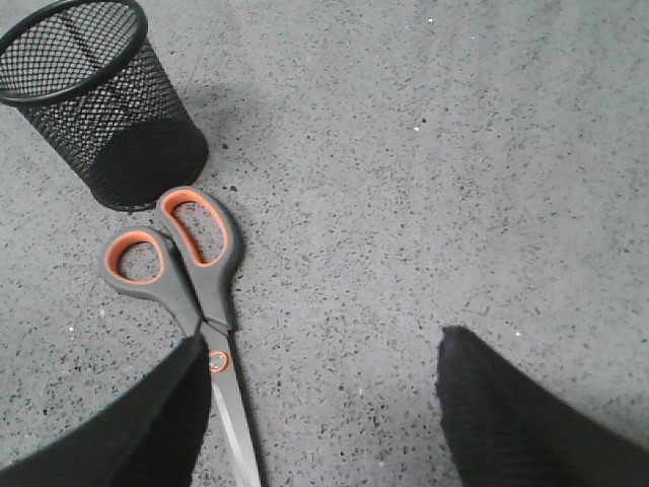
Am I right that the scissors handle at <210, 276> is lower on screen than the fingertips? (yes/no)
No.

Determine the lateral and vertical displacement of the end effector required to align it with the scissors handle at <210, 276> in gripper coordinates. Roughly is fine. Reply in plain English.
Shift 2 inches left and 2 inches down.

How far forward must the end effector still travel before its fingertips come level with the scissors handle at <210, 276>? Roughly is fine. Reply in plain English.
Around 6 inches forward.

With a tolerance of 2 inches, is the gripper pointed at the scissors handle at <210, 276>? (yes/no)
No

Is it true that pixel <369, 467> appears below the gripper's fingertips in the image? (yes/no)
Yes.

